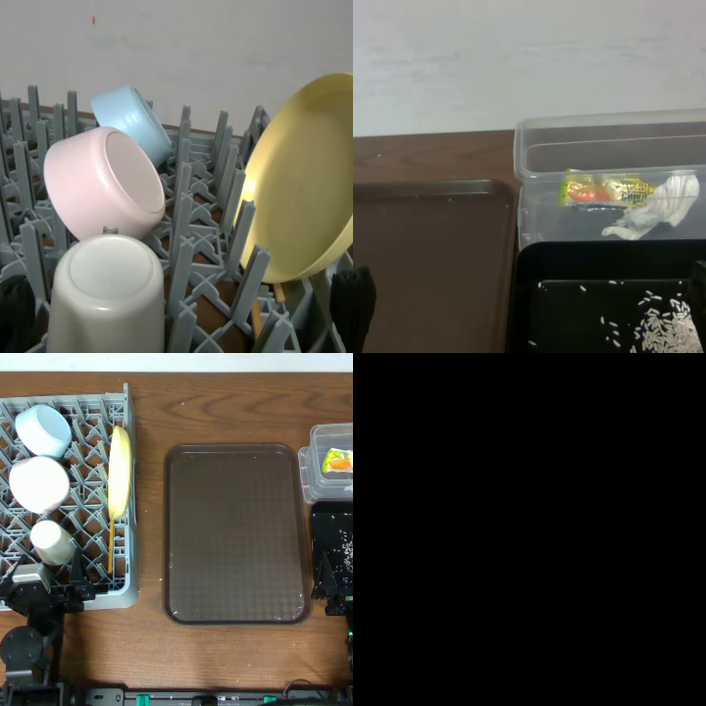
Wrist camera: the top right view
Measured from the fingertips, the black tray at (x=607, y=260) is 0.21 m away.
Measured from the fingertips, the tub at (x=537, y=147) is 0.30 m away.
